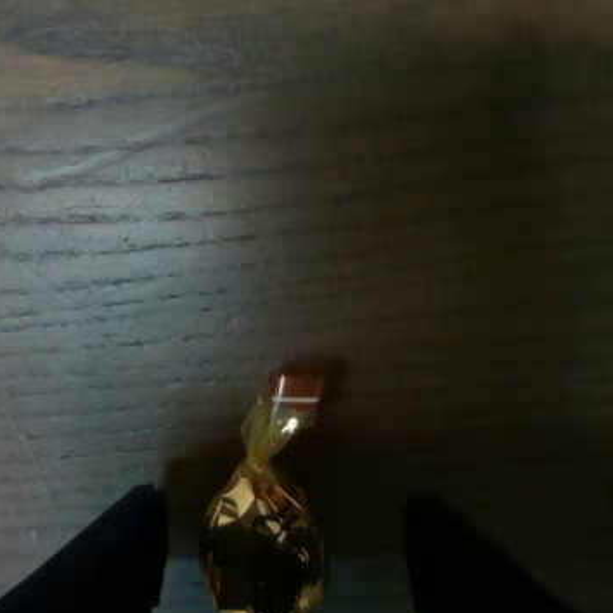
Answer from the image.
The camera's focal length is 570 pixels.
The gold-wrapped candy at column 264, row 556 sits 3.2 inches from the camera.
